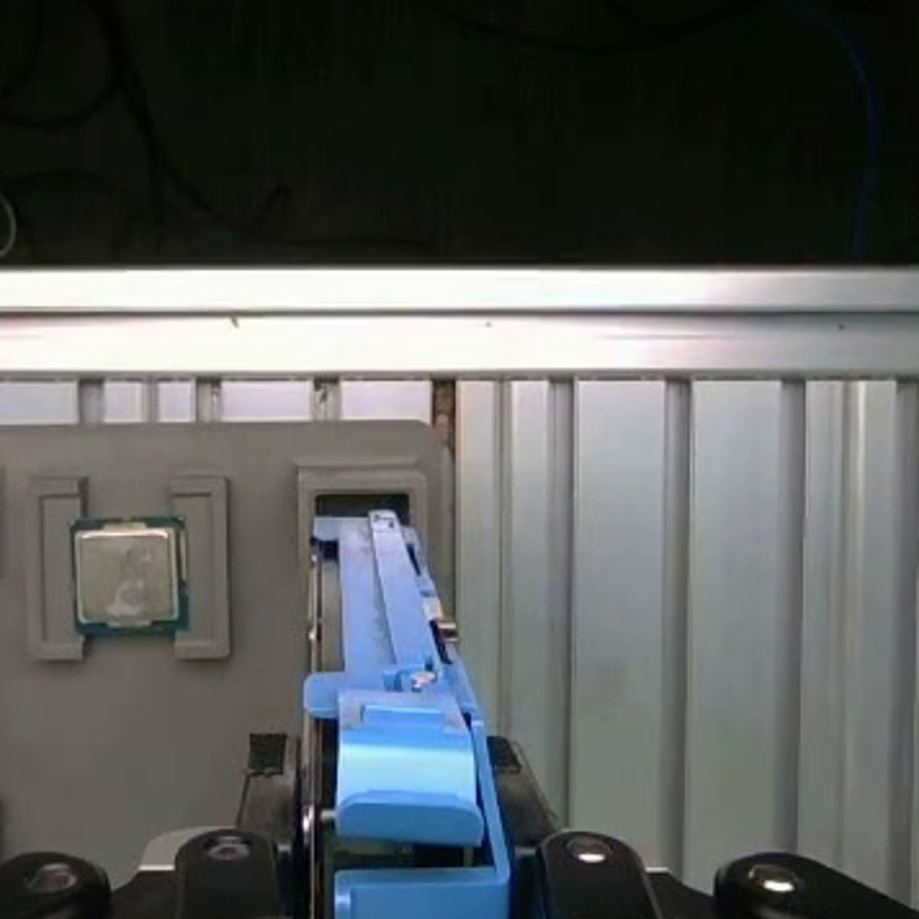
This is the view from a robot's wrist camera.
Query: Relative to the processor, does the disk belong to the foreground or the background of the shot?
Result: the foreground
Query: Would the processor sit on the left once the photo is rotated through 180 degrees?
Result: no
Query: When the grey tray at [258, 464] is dragged toward the photo's centre, which side of it leads, right or left?
Result: right
Query: If something were placed exactly halfway between the processor and the disk, would it appear to the left of the processor?
Result: no
Query: Ignoring the half of the frame that the part of the grey tray at [258, 464] is missing from, which half remains to look at, right or left?
Result: left
